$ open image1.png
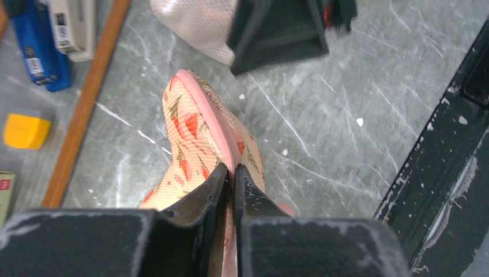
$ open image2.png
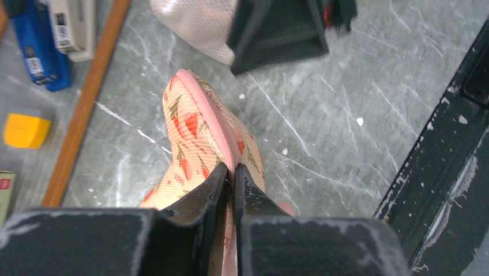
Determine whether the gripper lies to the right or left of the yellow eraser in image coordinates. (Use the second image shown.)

right

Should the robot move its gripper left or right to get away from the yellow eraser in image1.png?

right

